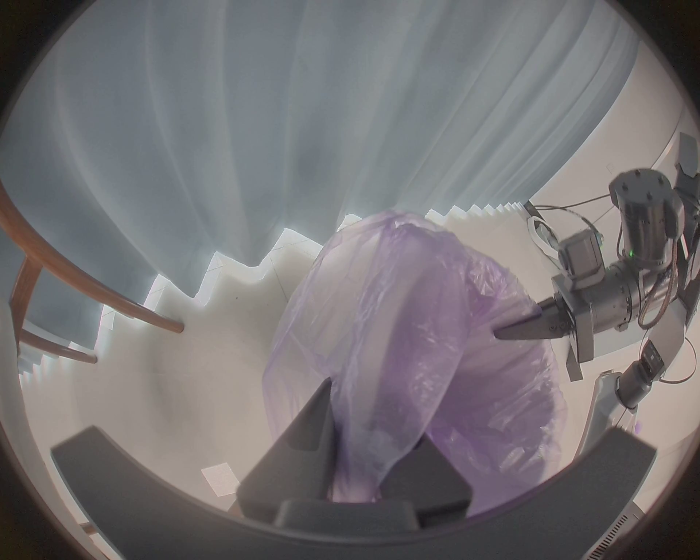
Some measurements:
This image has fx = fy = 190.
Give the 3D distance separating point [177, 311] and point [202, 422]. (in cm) 28.6 cm
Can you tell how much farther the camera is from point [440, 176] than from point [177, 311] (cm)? 20.5 cm
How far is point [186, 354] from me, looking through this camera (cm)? 35.7 cm
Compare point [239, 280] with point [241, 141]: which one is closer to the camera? point [241, 141]
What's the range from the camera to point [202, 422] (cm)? 31.1 cm
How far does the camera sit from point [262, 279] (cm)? 49.8 cm
